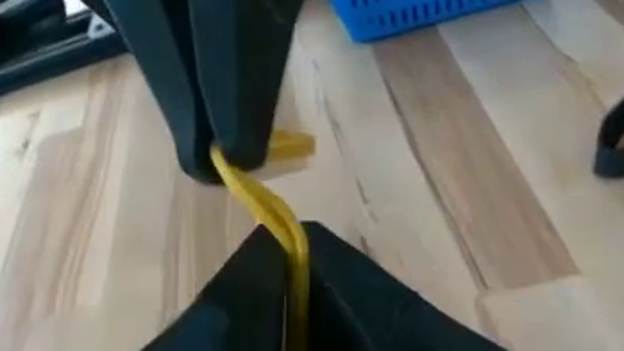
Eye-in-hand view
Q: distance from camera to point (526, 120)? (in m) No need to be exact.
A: 0.31
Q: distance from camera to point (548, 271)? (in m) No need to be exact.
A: 0.25
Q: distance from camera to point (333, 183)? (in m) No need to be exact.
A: 0.31
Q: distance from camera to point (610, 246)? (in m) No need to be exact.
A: 0.25
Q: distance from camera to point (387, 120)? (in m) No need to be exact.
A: 0.33
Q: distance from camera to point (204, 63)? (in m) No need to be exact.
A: 0.10
